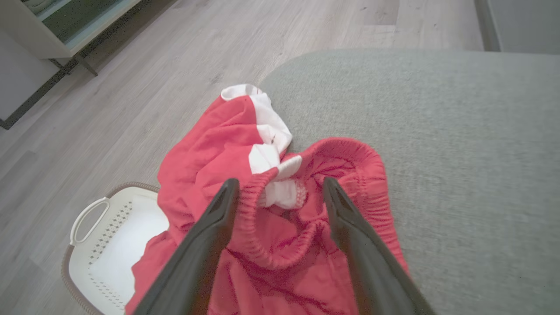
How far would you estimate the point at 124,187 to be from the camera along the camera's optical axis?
1.652 ft

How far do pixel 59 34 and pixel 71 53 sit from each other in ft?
0.536

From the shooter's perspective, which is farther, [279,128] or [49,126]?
[49,126]

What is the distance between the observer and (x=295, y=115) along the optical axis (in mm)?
197

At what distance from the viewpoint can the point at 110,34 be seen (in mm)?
1506

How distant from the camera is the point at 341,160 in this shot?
0.143m

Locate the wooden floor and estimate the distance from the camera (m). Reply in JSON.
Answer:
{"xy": [131, 96], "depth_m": 1.021}

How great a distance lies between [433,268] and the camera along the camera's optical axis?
106 millimetres

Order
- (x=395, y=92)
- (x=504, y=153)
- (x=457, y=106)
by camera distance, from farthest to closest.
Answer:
(x=395, y=92)
(x=457, y=106)
(x=504, y=153)

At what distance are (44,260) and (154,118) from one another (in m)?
0.610

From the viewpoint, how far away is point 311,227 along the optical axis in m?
0.127

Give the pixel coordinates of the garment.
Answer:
(271,228)

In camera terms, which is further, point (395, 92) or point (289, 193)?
point (395, 92)

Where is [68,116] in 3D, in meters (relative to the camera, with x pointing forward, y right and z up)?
(1.081, -1.117, 0.268)

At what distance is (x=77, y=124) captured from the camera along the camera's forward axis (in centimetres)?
101.4

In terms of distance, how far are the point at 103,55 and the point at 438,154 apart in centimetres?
196.9

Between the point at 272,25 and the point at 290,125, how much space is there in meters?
1.099

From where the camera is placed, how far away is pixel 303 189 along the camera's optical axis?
0.139 metres

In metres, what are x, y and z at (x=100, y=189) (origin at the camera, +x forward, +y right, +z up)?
(0.743, -0.639, -0.080)

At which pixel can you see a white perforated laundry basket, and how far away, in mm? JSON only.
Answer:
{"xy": [105, 245], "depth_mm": 487}
